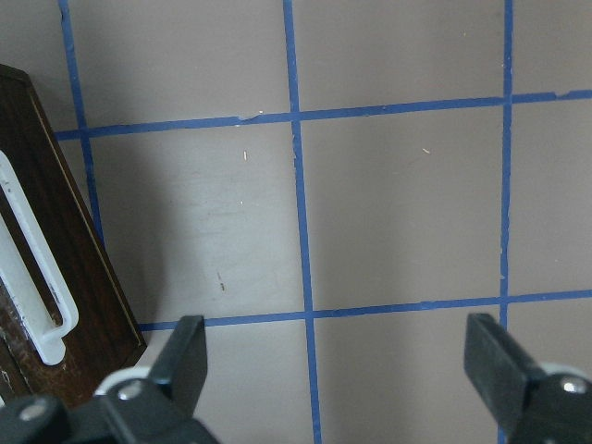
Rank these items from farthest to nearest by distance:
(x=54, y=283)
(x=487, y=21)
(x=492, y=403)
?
(x=487, y=21)
(x=54, y=283)
(x=492, y=403)

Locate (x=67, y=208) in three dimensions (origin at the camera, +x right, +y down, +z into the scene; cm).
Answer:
(-24.9, -1.3, 45.7)

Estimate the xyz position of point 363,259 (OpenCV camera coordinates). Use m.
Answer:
(0.071, 0.046, 0.509)

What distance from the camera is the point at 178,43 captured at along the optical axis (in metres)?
0.461

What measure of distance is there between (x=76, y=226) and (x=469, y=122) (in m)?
0.442

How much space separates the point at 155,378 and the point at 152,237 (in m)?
0.419

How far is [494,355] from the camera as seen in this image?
0.118 meters

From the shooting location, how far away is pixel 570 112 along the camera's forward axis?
481mm

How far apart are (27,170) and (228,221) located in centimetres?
20.4

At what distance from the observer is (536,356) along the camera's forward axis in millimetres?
536

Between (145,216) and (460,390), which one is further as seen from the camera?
(460,390)

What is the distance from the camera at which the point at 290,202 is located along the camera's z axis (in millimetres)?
495

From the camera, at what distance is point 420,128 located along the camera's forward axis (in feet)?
1.579

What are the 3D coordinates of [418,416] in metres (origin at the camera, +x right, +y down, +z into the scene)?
(0.146, 0.249, 0.549)

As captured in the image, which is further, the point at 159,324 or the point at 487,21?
the point at 159,324

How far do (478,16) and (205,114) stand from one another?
1.021ft

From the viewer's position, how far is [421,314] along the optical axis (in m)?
0.524

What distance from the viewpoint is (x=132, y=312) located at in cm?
51.2

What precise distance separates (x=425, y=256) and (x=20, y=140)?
0.445 metres

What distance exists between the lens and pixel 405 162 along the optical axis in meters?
0.488

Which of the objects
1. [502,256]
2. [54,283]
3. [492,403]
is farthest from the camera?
[502,256]

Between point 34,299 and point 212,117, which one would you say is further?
point 212,117

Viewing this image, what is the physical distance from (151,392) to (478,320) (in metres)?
0.094
